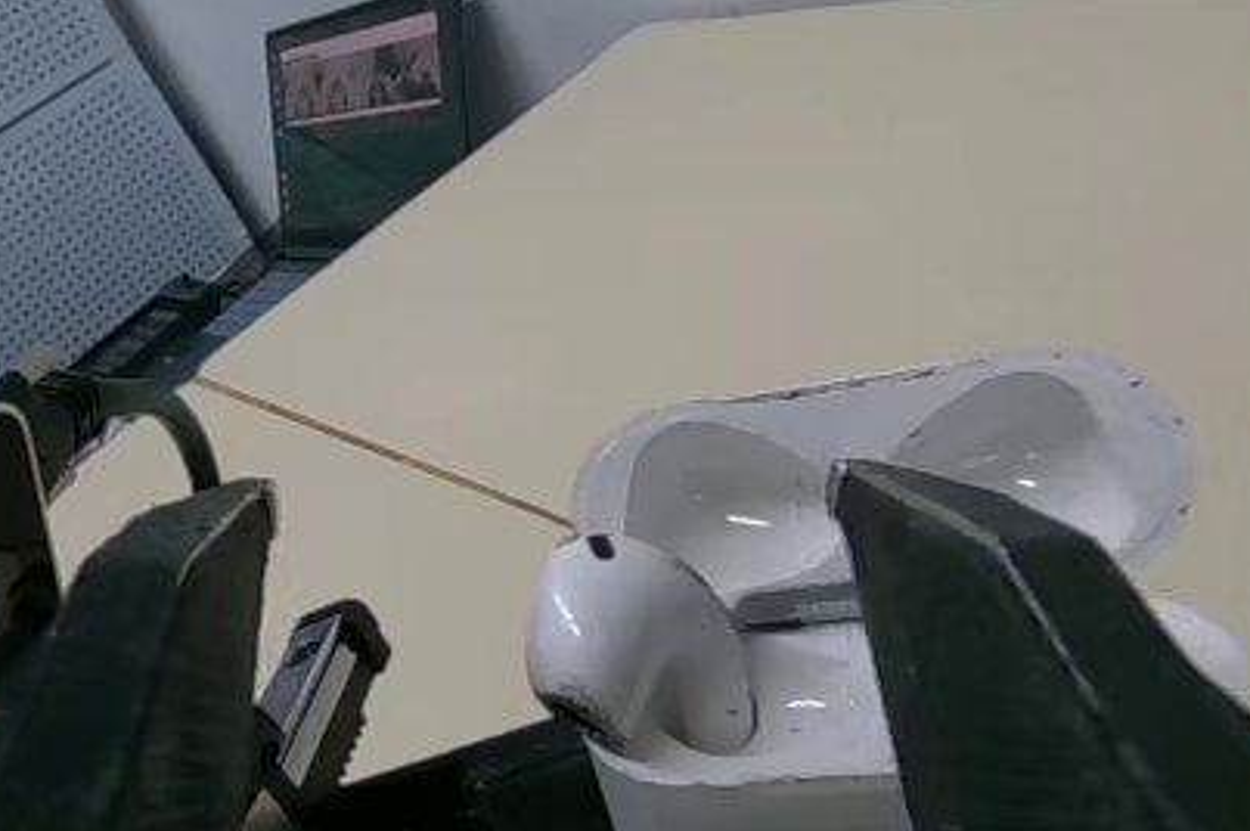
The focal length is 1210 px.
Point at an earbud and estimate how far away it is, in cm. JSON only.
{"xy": [634, 649], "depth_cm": 10.0}
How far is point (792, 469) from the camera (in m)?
0.115
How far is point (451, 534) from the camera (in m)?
0.462
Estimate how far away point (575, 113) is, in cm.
78.0
